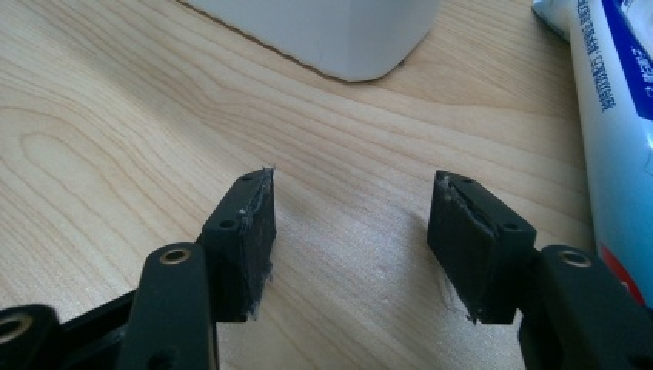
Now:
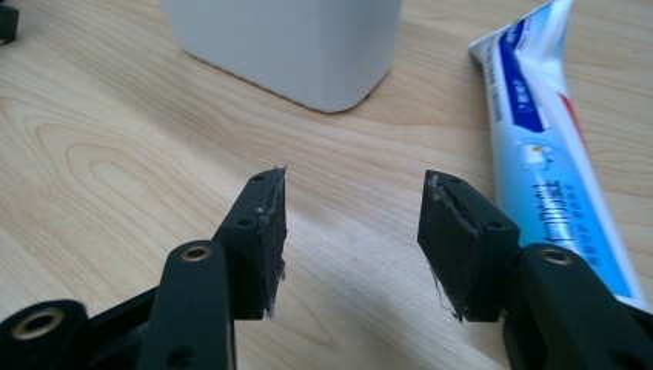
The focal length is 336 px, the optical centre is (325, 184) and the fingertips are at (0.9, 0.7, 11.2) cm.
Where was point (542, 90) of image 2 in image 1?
out of view
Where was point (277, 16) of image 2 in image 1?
out of view
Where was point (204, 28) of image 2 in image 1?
out of view
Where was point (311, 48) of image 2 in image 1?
out of view
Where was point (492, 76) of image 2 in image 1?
[591, 41]
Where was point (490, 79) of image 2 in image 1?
[587, 46]
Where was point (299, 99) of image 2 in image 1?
[311, 61]
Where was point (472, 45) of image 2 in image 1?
[536, 1]
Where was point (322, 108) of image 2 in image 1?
[342, 75]
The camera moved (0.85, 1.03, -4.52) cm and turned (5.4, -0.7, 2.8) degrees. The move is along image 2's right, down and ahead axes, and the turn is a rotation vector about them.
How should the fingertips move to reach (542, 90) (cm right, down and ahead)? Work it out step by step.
In image 1: out of view, so can't triangulate
Estimated depth: about 15.5 cm
Right of the camera = (x - centre x) * depth / focal length = (542 - 325) * 15.5 / 336 = 10.0 cm
Down from the camera = (y - centre y) * depth / focal length = (90 - 184) * 15.5 / 336 = -4.3 cm
Offset = (right, down, depth) - fingertips = (10.0, -4.3, 15.5) - (0.9, 0.7, 11.2) = (9.1, -5.0, 4.3) cm
Would closing now pinch that exact spot? no
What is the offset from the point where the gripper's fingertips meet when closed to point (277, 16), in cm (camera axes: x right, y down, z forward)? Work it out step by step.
In image 1: out of view, so can't triangulate
Estimated depth: about 15.1 cm
Right of the camera = (x - centre x) * depth / focal length = (277 - 325) * 15.1 / 336 = -2.2 cm
Down from the camera = (y - centre y) * depth / focal length = (16 - 184) * 15.1 / 336 = -7.5 cm
Offset = (right, down, depth) - fingertips = (-2.2, -7.5, 15.1) - (0.9, 0.7, 11.2) = (-3.1, -8.2, 3.9) cm
Would closing now pinch that exact spot? no
